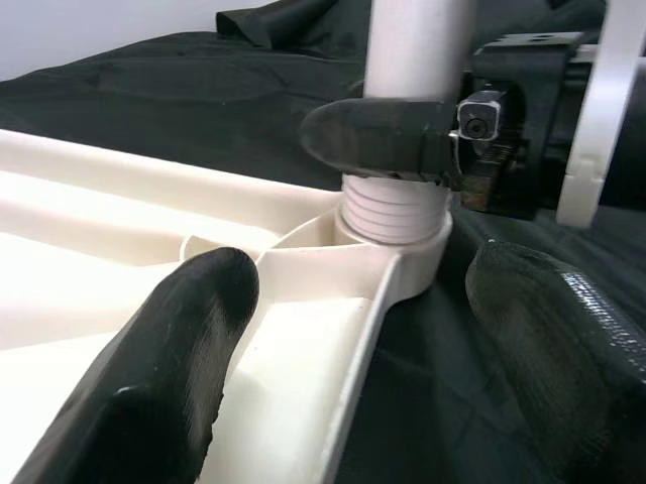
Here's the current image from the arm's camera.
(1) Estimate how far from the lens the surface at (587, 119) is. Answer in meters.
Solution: 0.105 meters
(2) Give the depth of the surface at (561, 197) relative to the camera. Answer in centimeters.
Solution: 11.6 centimeters
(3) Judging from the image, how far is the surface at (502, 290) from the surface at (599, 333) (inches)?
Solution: 1.0 inches
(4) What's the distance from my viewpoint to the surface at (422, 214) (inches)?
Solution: 6.7 inches
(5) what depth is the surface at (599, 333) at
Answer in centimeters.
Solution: 6.1 centimeters
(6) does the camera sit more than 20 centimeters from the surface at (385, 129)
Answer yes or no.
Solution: no
